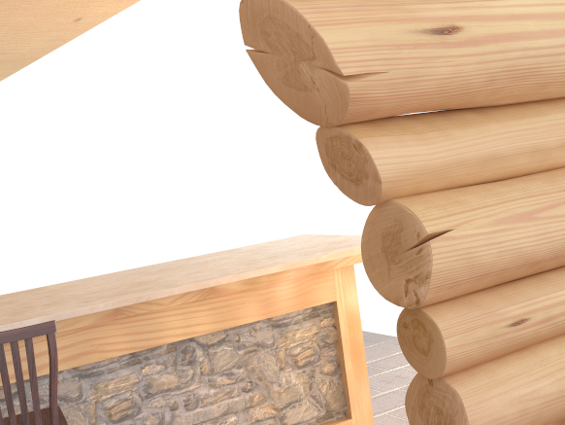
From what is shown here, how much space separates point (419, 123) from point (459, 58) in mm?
309

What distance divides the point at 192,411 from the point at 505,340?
1.92 meters

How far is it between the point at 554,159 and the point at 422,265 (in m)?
0.99

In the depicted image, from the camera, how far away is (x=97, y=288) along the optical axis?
4879 millimetres

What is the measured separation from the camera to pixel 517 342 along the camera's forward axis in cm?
365

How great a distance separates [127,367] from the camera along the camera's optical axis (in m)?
4.57

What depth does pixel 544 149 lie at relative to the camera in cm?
385

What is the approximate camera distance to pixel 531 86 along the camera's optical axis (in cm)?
374

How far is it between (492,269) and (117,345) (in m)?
2.01

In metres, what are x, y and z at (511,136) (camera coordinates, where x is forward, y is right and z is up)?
(3.74, 1.00, 0.33)

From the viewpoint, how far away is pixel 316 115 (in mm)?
3404

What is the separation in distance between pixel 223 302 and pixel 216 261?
644 millimetres

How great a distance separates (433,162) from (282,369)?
2.02 m

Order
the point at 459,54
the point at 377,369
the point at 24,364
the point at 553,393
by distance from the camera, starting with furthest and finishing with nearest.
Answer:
the point at 377,369 → the point at 24,364 → the point at 553,393 → the point at 459,54

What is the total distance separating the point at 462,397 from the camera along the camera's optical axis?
11.4ft

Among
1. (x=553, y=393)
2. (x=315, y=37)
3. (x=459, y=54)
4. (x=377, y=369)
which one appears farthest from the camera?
(x=377, y=369)

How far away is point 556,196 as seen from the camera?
12.3 feet

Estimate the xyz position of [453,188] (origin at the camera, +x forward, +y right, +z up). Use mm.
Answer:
(3686, 736, 104)

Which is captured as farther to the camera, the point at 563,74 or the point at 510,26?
the point at 563,74

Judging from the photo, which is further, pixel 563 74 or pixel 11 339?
pixel 563 74

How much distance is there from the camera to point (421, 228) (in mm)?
3355

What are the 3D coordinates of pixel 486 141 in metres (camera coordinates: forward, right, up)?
(3.66, 0.87, 0.30)

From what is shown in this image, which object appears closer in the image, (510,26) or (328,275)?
(510,26)
